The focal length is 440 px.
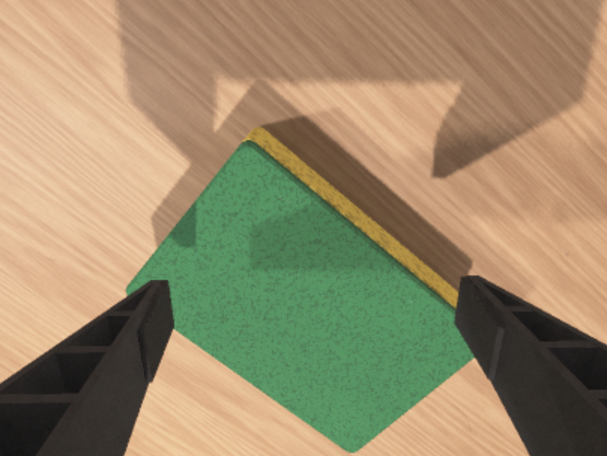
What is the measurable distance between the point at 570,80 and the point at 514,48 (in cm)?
2.3

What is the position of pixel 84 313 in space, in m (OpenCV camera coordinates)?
(-0.100, 0.039, 0.195)

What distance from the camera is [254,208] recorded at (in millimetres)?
138

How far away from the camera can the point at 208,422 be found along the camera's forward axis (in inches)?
8.51

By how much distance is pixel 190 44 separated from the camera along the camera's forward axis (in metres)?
0.154

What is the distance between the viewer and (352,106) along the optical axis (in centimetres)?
16.1

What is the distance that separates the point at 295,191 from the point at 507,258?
0.099m

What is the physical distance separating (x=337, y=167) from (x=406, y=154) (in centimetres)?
2.6

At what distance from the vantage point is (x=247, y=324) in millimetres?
154

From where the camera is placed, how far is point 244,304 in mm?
151

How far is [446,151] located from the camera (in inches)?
6.56

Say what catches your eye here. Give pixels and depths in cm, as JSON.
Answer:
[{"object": "sponge", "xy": [307, 295], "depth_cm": 14.9}]

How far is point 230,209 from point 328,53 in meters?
0.067

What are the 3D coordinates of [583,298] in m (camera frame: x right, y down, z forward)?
(0.116, 0.029, 0.188)

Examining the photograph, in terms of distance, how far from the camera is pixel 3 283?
0.623 ft
